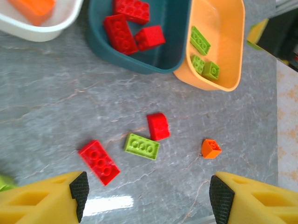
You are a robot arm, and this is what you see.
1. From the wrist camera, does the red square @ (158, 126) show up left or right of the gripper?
Right
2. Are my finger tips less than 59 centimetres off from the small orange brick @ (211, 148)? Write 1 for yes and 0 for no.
1
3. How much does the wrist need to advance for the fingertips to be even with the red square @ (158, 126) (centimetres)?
22.0 centimetres
